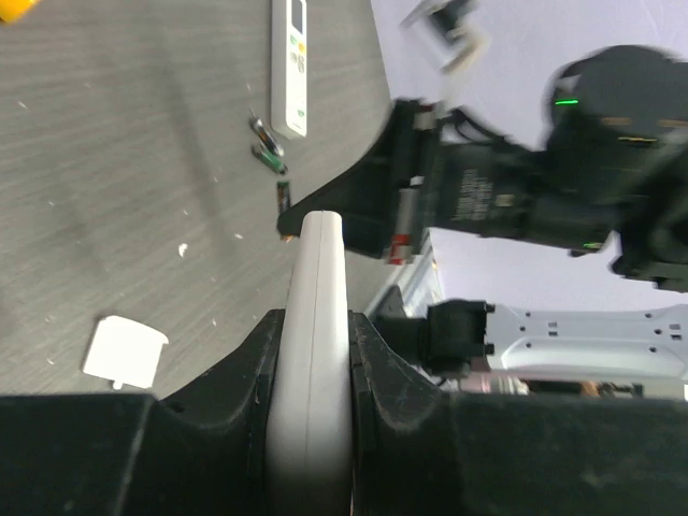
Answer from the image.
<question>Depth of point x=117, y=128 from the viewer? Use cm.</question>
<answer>28.7</answer>
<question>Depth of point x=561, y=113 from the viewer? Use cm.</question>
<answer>22.0</answer>
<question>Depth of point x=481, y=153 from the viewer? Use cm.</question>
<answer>27.8</answer>
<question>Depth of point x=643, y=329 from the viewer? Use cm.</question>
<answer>45.8</answer>
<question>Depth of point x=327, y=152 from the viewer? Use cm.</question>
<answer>53.9</answer>
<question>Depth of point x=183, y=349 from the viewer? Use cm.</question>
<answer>32.4</answer>
